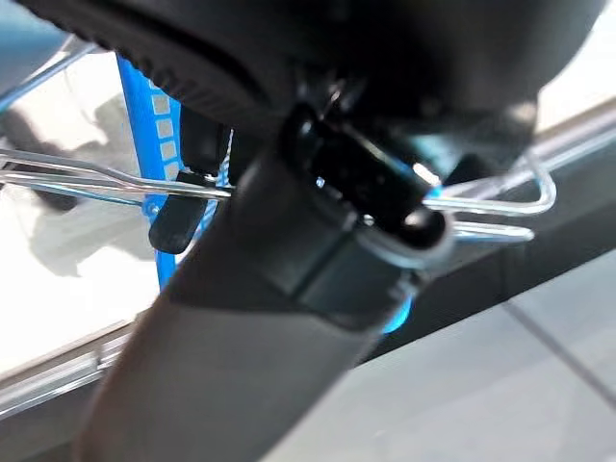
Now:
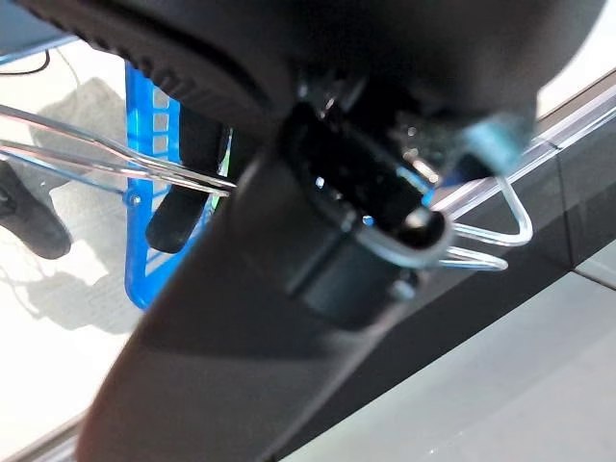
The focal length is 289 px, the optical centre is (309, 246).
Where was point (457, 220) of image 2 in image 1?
hidden
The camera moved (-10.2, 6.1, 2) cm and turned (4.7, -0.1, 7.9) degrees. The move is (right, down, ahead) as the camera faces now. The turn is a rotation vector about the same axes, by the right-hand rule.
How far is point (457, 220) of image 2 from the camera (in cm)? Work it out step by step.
Match in image 1: hidden, so can't triangulate
Estimated depth ≈ 45.6 cm
